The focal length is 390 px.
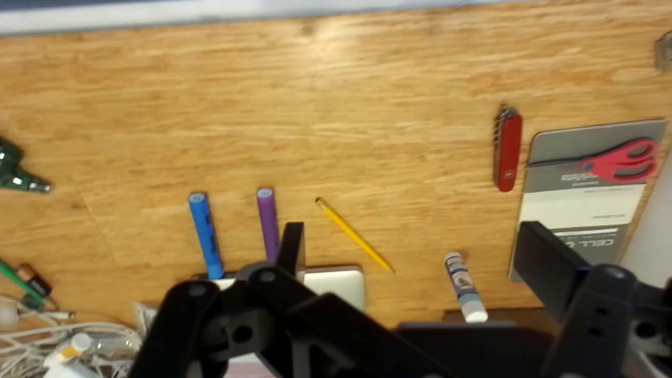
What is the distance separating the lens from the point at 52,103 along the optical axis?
14.27 inches

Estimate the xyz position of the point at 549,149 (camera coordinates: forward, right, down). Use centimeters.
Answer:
(40.0, 21.7, -4.0)

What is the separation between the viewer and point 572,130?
1.277 ft

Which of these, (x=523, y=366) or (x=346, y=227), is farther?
(x=346, y=227)

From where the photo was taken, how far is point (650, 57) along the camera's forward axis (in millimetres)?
353

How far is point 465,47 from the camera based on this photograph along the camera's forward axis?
0.35 metres

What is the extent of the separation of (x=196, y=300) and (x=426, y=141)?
0.33 m

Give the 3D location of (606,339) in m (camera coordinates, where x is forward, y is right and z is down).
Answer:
(0.082, 0.057, 0.032)

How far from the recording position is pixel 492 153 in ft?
1.33

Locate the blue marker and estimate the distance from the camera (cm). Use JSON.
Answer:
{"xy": [206, 233], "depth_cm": 43.7}

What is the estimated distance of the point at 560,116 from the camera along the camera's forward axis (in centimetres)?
38.3

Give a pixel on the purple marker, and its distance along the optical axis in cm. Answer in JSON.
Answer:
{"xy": [267, 220], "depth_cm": 42.9}

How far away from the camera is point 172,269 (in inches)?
19.07

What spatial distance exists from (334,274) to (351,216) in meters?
0.08

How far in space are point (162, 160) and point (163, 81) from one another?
0.277ft

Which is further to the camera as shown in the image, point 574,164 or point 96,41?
point 574,164

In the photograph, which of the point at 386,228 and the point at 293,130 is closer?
the point at 293,130

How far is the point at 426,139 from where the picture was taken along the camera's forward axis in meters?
0.40

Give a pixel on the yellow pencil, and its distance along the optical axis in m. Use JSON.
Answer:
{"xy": [355, 236], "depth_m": 0.456}

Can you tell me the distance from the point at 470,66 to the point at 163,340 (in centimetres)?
34.5
